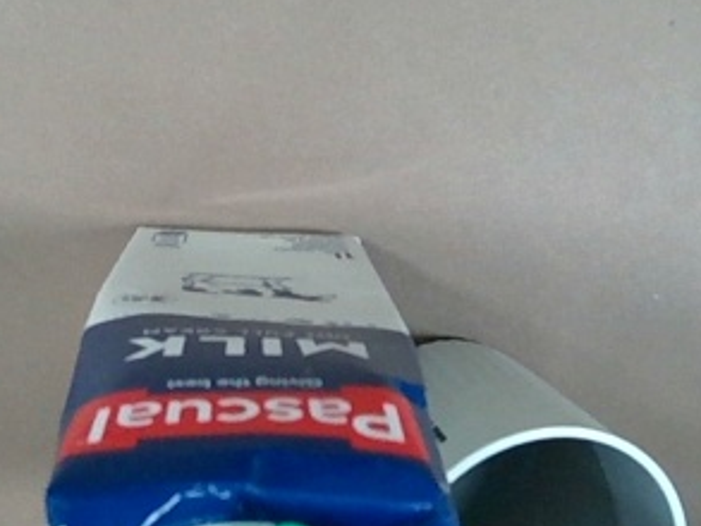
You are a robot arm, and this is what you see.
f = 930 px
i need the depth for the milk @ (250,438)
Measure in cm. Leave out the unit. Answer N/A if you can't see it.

13

